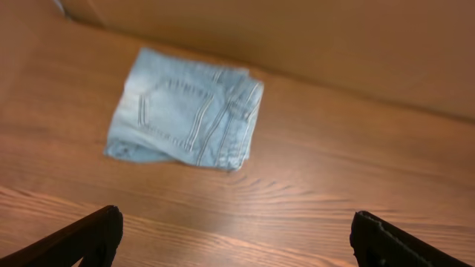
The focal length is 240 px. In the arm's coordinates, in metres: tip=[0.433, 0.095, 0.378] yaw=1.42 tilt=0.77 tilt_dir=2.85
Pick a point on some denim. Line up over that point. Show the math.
Denim: at (185, 117)
Going straight down, the gripper lands at: (209, 211)
Error right in the image ≈ -0.054 m
Error up in the image ≈ 0.175 m
Image right, in the arm's axes = (cos(yaw), sin(yaw)) = (cos(1.42), sin(1.42)) = (0.150, 0.989)
Image up, in the arm's axes = (-sin(yaw), cos(yaw)) = (-0.989, 0.150)
Move = error right × image right + error up × image up = -0.054 × (0.150, 0.989) + 0.175 × (-0.989, 0.150) = (-0.181, -0.027) m
Goal = tip + move = (0.433, 0.095) + (-0.181, -0.027) = (0.252, 0.068) m
Length of the move = √((-0.181)² + (-0.027)²) = 0.183 m
Already lined up (within 0.02 m)? 0.183 ≥ 0.02, so no
